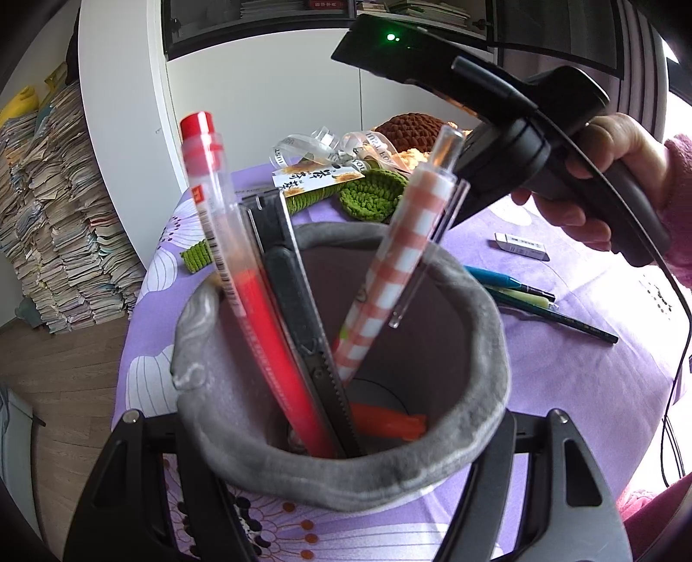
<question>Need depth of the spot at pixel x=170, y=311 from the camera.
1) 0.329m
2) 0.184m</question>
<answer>2) 0.184m</answer>
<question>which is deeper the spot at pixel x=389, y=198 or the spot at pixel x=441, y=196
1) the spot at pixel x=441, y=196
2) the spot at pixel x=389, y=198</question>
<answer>2) the spot at pixel x=389, y=198</answer>
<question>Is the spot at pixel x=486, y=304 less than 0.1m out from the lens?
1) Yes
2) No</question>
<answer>1) Yes</answer>
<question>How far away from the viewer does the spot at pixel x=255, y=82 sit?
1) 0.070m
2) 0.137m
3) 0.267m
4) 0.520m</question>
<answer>4) 0.520m</answer>
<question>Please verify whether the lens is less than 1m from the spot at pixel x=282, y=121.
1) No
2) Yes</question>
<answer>2) Yes</answer>
